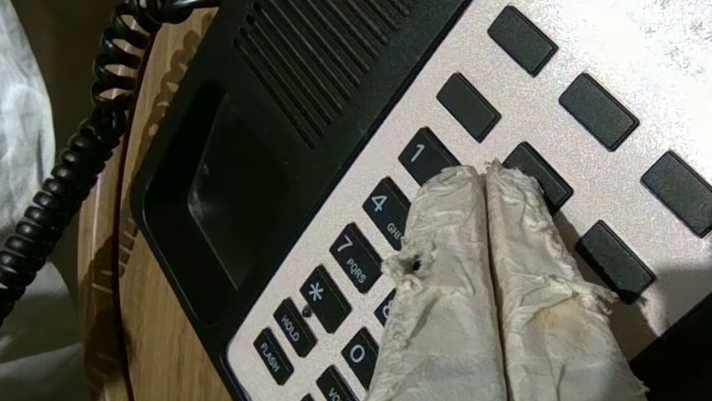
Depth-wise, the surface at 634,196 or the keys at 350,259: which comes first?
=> The surface at 634,196
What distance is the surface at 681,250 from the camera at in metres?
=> 0.103 m
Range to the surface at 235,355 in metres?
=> 0.189 m
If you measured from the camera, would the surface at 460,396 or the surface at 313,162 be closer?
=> The surface at 460,396
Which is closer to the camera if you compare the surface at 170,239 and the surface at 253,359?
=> The surface at 253,359
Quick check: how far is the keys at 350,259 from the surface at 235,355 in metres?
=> 0.057 m
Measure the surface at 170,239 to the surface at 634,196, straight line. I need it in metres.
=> 0.154 m
